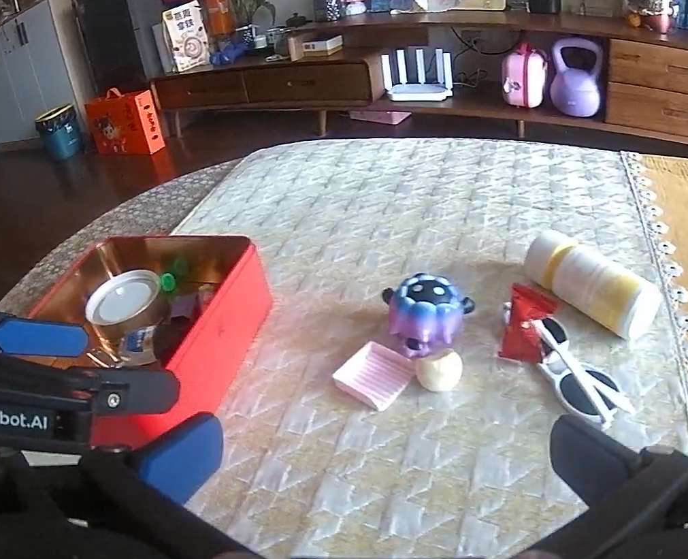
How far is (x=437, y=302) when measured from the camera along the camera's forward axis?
0.34m

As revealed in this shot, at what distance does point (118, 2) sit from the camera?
199.4 cm

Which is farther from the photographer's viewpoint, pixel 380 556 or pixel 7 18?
pixel 7 18

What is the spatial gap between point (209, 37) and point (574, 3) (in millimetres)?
1626

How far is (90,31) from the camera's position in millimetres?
2196

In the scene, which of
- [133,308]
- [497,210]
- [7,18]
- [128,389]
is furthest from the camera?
[7,18]

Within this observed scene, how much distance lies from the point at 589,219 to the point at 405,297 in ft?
0.79

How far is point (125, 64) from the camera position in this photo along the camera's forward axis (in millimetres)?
2221

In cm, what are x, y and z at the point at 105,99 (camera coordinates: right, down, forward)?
(-120.9, -90.0, 223.4)

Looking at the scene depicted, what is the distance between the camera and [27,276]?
573mm

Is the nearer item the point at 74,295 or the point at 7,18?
the point at 74,295

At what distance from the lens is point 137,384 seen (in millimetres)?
185

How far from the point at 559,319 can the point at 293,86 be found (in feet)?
5.82

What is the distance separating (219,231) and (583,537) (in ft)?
1.74

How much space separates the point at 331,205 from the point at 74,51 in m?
2.72

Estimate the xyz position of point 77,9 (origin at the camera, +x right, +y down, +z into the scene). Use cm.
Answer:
(-144.6, -143.2, 214.9)

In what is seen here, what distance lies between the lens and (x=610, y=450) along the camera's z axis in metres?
0.09

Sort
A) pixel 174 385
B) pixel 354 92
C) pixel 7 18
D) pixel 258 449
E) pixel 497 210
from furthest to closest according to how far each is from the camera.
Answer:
1. pixel 7 18
2. pixel 354 92
3. pixel 497 210
4. pixel 258 449
5. pixel 174 385

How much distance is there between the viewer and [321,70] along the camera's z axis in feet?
5.93

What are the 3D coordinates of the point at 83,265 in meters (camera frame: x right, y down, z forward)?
(-0.247, -0.015, 0.435)

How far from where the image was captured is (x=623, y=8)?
1.35 metres

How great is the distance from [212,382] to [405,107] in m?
1.63

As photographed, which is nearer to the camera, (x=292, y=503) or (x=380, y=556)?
(x=380, y=556)
